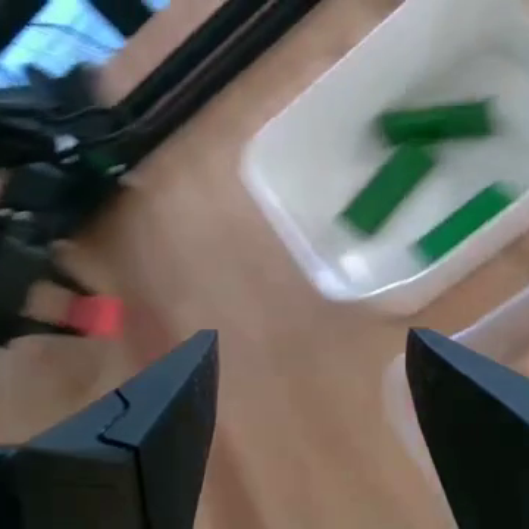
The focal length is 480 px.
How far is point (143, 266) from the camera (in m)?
0.436
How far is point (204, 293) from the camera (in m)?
0.391
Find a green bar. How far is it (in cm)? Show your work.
Pixel: (409, 163)
Opposite edges: (355, 226), (422, 149)
Apparent span = √((422 − 355)² + (226 − 149)²) = 102 px
True span ≈ 6.9 cm
Distance from the camera = focal length × true span / apparent span = 480 × 6.9 / 102 = 32.5 cm
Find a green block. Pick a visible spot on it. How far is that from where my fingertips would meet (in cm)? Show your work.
Where the fingertips would meet: at (318, 346), depth ≈ 10.9 cm
Green block: at (422, 125), depth ≈ 32.4 cm
Ahead = object depth − fingertip depth = 32.4 − 10.9 = 21.5 cm
Right of the fingertips ≈ 9.2 cm
Down from the fingertips ≈ -11.4 cm
Total distance = √(ahead² + right² + down²) = √(21.5² + 9.2² + (-11.4)²) = 26.0 cm
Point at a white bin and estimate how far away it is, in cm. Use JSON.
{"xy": [451, 52], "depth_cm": 34.0}
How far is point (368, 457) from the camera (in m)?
0.290
